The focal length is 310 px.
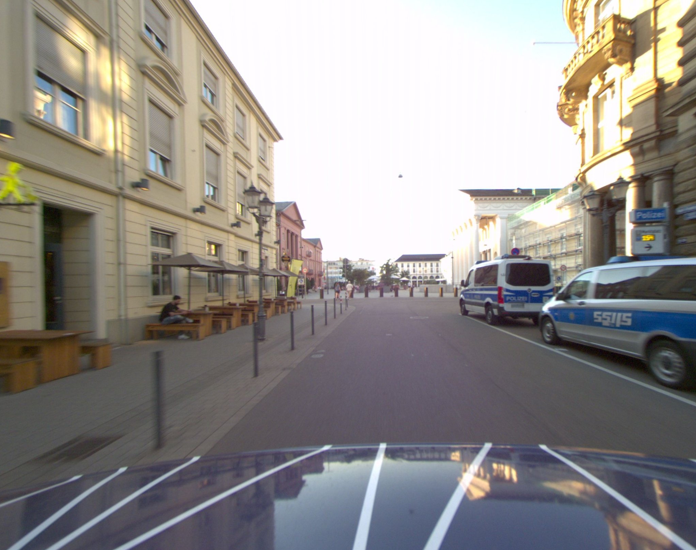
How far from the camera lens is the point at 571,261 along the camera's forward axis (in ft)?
122

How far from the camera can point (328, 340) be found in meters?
9.50

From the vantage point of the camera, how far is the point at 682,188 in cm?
937

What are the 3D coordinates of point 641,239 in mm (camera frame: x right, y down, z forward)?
(10478, -1282, 9929)

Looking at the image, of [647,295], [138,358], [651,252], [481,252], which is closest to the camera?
[647,295]

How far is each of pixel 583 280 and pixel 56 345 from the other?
31.7 ft

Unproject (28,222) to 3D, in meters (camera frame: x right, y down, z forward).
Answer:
(-6.25, -1.01, 7.06)

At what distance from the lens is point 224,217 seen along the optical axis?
14539mm

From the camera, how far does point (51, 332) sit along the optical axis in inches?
286

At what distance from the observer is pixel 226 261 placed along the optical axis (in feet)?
47.7

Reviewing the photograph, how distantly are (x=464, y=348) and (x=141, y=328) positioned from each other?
8.95m

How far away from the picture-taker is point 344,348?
8114 millimetres

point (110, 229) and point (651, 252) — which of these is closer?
point (110, 229)

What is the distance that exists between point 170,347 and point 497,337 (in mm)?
9327

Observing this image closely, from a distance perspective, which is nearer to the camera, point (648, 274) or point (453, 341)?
point (648, 274)

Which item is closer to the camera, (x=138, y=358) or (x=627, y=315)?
(x=627, y=315)

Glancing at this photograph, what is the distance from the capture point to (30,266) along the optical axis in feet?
23.2

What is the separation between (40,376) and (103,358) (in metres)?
0.99

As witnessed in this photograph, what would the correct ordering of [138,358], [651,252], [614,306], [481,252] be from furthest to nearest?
[481,252] → [651,252] → [138,358] → [614,306]

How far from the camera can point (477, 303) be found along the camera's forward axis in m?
11.7

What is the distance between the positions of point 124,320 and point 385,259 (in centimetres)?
4245

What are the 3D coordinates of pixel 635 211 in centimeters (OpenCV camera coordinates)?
(1245, -275, 1210)

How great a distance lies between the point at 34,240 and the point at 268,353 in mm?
5167
